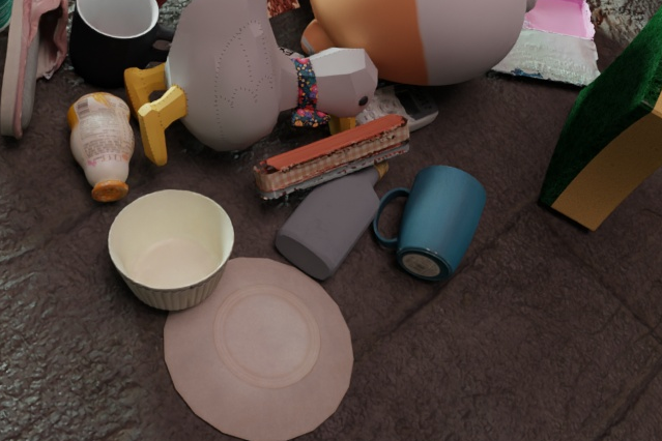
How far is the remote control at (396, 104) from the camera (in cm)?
112.8
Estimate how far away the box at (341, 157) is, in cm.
101.0
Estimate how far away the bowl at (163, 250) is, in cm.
90.0
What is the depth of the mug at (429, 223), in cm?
102.8
